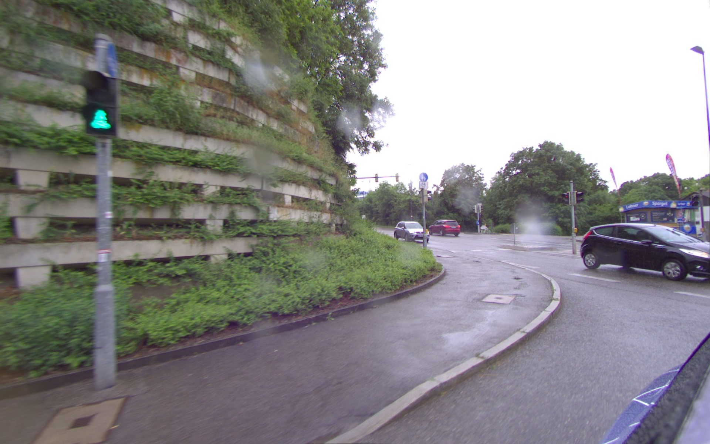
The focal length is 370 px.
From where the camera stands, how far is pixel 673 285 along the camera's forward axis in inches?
331

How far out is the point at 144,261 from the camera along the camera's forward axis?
545 centimetres

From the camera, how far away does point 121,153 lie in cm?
544

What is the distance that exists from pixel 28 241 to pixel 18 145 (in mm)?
1178

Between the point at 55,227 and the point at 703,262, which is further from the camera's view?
the point at 703,262

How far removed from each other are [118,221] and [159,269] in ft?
2.94

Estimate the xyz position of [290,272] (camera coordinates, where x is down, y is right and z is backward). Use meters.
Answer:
(0.92, -1.03, -6.38)

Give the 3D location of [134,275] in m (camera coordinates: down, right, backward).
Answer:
(0.77, -2.97, -5.06)

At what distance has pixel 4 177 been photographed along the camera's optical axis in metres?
4.71

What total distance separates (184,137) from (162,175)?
81 cm

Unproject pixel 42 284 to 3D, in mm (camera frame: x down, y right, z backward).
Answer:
(763, -3669, -4381)

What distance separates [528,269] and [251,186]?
8049 mm

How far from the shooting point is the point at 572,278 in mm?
9720

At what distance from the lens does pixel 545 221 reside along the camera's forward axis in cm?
4830

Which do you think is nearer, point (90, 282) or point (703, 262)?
point (90, 282)

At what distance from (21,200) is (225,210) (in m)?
2.69

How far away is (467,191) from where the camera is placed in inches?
2390

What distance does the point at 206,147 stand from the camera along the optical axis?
6.55 meters

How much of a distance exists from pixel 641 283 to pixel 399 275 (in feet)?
19.8

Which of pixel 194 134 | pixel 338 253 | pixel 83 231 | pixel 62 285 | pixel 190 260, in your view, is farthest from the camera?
pixel 338 253

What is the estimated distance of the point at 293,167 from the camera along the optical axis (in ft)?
27.3

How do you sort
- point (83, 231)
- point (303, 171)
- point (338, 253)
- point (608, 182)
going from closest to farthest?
point (83, 231)
point (338, 253)
point (303, 171)
point (608, 182)

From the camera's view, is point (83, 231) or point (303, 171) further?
point (303, 171)
